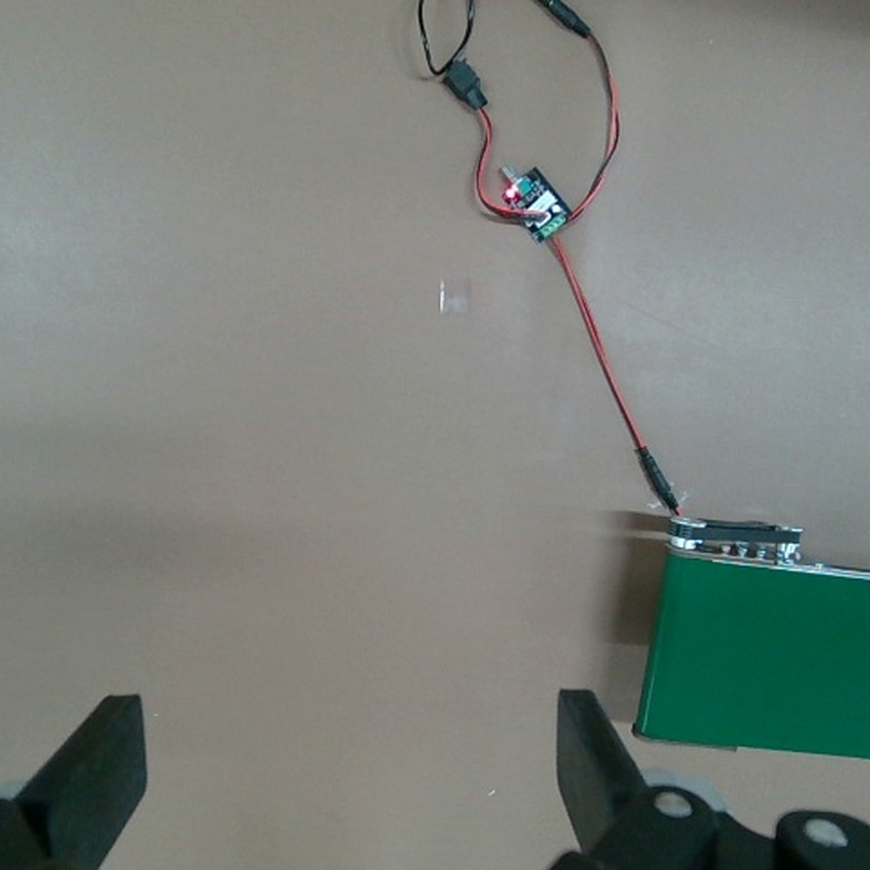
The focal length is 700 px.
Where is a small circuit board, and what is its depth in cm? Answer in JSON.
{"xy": [528, 194], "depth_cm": 55.6}
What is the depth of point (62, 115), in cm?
54.0
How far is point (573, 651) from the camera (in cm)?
61.5
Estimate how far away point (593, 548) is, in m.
0.604
